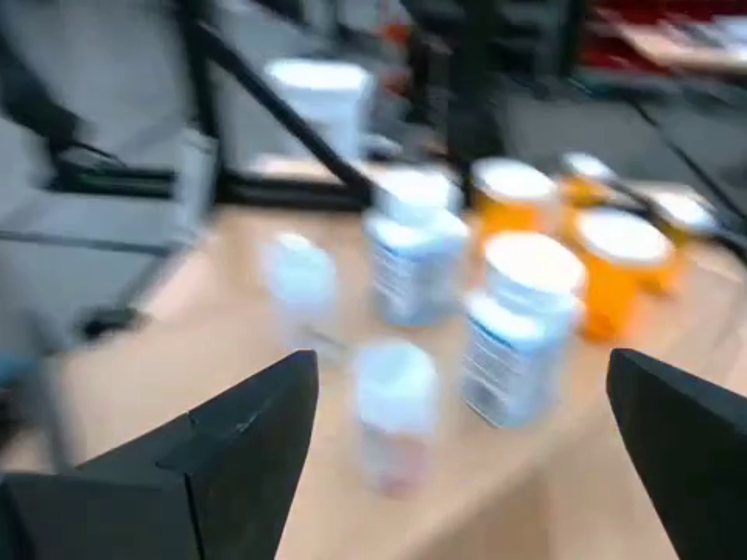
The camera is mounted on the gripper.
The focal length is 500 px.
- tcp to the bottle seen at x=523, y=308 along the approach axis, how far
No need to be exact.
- Around 10 cm forward.
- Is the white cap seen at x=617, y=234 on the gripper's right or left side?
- The answer is right.
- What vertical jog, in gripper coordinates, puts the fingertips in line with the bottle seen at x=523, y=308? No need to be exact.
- It's 3 cm down in the gripper's frame.
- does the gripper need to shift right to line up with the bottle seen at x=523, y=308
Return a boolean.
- True
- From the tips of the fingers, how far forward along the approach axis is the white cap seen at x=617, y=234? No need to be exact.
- Roughly 17 cm ahead of the tips.
